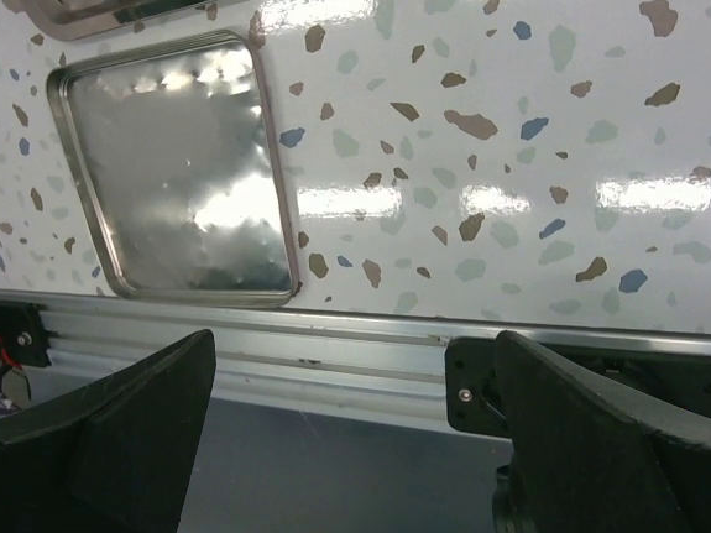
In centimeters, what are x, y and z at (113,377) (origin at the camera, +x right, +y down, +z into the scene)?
(-5.2, 2.4, 10.2)

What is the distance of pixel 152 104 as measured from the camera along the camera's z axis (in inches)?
13.79

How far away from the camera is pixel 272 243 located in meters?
0.353

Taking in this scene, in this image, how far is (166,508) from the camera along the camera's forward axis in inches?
4.30

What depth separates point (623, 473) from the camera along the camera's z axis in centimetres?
7.6

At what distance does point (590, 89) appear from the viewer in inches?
9.86

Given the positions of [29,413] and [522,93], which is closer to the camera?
[29,413]

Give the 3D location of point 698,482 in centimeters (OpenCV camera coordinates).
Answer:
(4.3, 2.7, 6.0)

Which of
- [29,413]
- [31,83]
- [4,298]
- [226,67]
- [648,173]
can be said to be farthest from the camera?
[4,298]

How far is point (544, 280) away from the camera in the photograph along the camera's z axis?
29.2 centimetres

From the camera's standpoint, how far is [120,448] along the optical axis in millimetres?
89

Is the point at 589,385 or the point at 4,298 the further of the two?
the point at 4,298

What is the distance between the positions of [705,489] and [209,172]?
343 millimetres

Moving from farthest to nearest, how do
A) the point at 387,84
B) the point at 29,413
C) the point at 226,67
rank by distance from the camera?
the point at 226,67
the point at 387,84
the point at 29,413

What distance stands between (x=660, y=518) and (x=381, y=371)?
0.294 meters

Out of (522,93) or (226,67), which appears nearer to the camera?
(522,93)

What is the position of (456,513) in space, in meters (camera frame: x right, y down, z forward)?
(0.079, 0.194, 0.372)

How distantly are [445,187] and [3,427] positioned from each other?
0.256 meters

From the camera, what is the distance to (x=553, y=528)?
0.103 meters

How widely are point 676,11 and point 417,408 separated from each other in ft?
0.909

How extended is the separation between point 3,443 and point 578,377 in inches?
4.01

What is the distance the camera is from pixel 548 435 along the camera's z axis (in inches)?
4.18

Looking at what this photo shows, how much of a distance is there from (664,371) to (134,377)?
11.34 inches
